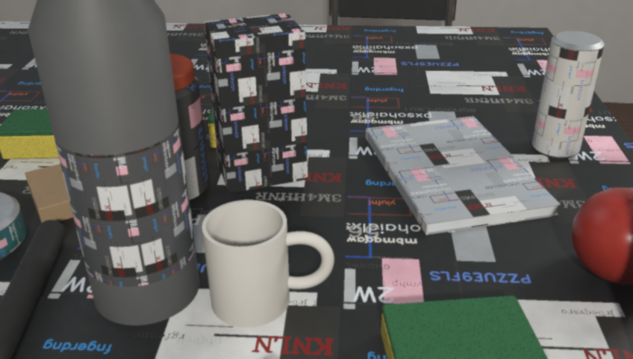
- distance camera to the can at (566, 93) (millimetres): 698
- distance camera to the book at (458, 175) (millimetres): 689
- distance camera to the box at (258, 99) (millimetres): 642
